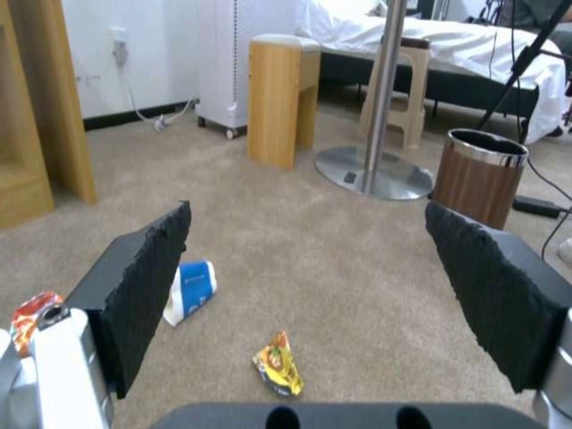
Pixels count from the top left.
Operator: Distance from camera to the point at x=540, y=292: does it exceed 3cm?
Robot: Yes
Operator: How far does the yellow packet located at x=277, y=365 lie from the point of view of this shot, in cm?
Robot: Approx. 52.9cm
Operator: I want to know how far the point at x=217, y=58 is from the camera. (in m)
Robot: Approx. 1.504m
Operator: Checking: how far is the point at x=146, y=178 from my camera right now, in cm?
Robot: Approx. 112.9cm
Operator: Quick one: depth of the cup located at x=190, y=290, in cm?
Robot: Approx. 61.6cm
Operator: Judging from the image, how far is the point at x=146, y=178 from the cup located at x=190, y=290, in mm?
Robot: Approx. 659mm
